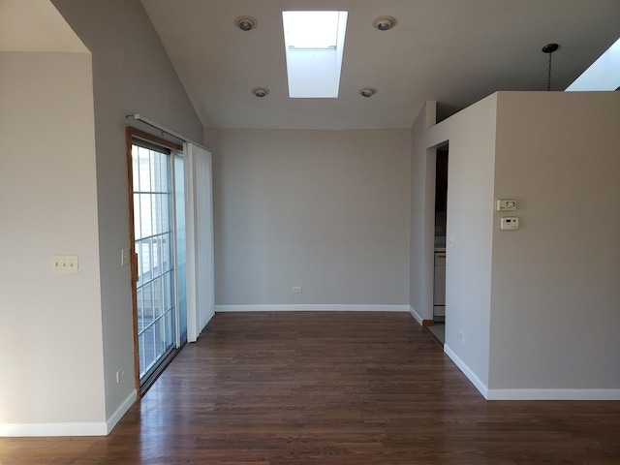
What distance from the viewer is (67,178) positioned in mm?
2471

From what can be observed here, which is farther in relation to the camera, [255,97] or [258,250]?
[258,250]

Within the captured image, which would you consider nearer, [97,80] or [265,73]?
[97,80]

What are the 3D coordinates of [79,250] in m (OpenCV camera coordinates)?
(-1.48, 0.12, 2.51)

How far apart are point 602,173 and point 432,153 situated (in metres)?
1.94

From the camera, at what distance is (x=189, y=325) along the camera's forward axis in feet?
14.1

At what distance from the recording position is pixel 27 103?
2.42 meters

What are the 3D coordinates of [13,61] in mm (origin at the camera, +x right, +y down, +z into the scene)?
(-1827, -1052, 2396)

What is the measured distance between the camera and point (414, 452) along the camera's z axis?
243 cm

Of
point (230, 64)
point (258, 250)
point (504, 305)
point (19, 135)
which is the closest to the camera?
point (19, 135)

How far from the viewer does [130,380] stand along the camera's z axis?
2.99 metres

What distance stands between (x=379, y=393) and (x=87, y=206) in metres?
2.56

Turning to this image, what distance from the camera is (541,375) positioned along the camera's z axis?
3074 mm

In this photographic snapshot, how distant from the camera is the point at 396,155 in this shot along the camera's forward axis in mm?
5363

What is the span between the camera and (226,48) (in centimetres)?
378

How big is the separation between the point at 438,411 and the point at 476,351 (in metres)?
0.68

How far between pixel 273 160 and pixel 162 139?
6.51 ft

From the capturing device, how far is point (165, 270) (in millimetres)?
3967

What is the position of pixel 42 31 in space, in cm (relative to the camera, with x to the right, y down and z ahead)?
(-156, -117, 227)

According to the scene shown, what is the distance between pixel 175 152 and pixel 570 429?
4104 millimetres

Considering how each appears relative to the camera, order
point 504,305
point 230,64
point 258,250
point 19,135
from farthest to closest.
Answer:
point 258,250 > point 230,64 > point 504,305 > point 19,135

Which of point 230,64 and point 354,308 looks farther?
point 354,308

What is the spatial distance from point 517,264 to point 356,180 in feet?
8.99
